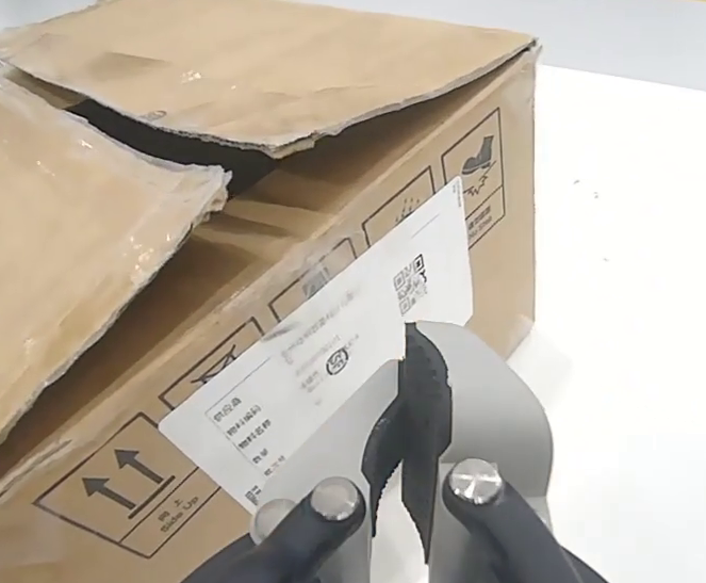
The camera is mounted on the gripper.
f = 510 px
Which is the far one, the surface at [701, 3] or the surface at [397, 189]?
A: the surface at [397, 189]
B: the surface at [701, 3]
B: the surface at [701, 3]
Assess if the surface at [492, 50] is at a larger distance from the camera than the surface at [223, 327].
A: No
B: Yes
B: Yes
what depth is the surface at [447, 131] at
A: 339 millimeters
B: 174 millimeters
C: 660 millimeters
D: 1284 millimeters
B: 174 millimeters
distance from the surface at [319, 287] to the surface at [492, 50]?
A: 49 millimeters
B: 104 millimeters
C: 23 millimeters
B: 104 millimeters
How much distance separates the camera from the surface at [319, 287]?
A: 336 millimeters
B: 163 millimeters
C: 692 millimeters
B: 163 millimeters
